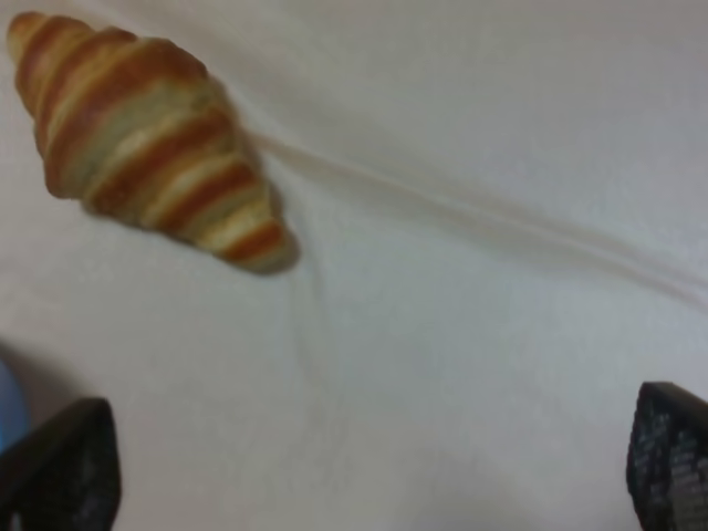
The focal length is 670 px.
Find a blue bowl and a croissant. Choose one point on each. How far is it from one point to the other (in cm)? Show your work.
Blue bowl: pixel (3, 404), depth ≈ 27.2 cm
Croissant: pixel (145, 133), depth ≈ 27.4 cm
Difference across the image ≈ 12.2 cm
Depth difference = 27.4 - 27.2 = 0.2 cm
Total distance = √(difference across the image² + depth difference²) = √(12.2² + 0.2²) = 12.2 cm
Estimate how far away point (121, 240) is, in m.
0.316
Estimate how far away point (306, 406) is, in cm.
32.3
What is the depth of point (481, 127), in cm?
34.6
